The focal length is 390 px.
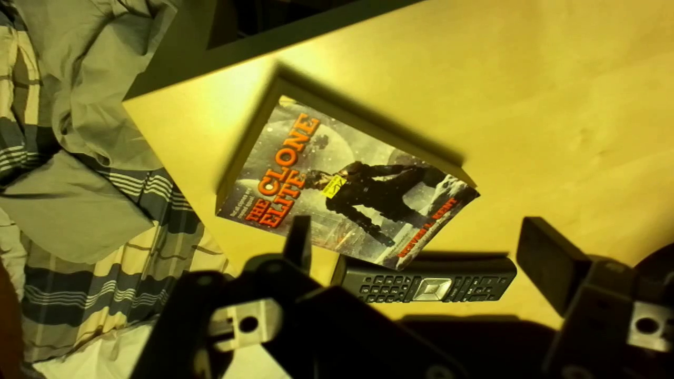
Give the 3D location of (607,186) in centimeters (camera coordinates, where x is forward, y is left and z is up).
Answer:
(37.5, -26.0, 0.5)

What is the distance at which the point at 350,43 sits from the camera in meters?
0.248

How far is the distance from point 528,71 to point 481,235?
0.539ft

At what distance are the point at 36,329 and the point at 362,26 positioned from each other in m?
0.982

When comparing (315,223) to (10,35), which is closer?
(315,223)

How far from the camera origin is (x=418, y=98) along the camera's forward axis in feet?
0.916

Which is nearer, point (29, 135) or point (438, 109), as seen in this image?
point (438, 109)

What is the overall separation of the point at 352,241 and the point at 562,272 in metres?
0.192

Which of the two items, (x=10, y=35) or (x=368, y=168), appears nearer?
(x=368, y=168)

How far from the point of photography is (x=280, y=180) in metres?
0.258

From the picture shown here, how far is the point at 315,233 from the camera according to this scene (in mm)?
296

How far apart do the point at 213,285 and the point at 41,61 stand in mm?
674

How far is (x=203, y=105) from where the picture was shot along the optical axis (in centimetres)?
25.2

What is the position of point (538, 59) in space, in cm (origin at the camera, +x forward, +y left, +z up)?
(27.9, -14.4, 9.5)

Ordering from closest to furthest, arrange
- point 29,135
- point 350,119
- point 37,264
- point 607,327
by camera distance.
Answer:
1. point 607,327
2. point 350,119
3. point 29,135
4. point 37,264

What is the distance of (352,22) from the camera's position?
24.3cm

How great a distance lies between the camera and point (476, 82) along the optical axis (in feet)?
0.921

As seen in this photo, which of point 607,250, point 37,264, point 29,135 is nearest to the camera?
point 607,250

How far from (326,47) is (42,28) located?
0.546 metres

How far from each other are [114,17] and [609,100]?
2.079ft

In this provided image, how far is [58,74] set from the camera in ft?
1.921

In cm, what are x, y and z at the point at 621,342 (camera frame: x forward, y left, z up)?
(8.0, -5.8, -3.1)

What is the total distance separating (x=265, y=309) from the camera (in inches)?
4.47
